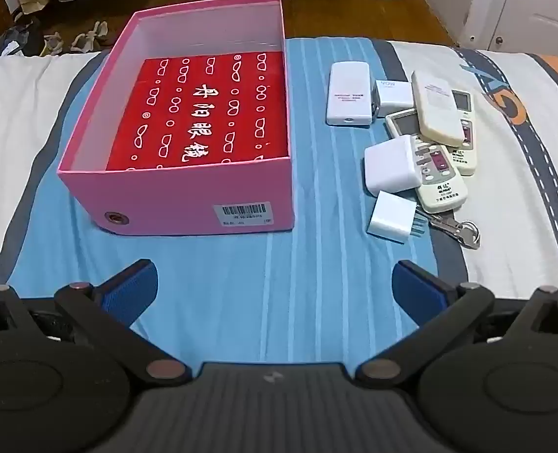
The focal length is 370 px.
[request] How far apart, point to point, are the metal key clip @ (458,228) and the power bank @ (348,93), in cm? Return JSON.
[reply] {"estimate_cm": 22}
[request] Determine whether the power bank @ (348,93) is positioned at a distance of less than 30 centimetres from the camera. Return JSON.
[reply] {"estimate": false}
[request] How far into the scene is the red printed sheet @ (203,115), counting from the camera, in cm? Return JSON.
[reply] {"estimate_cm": 42}
[request] Is the camera more than 80 centimetres away from the metal key clip @ (458,228)? Return JSON.
[reply] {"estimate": false}
[request] Tell me the distance from the camera to the pink box @ (188,213). Measure in cm. Return JSON.
[reply] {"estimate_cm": 33}
[request] Relative to the camera, is pixel (355,386) farther off than pixel (472,268)? Return JSON.
[reply] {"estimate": false}
[request] Range to pixel (44,175), in cm? Return JSON.
[reply] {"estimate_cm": 40}
[request] Range to pixel (285,130), in cm? Return JSON.
[reply] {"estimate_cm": 39}
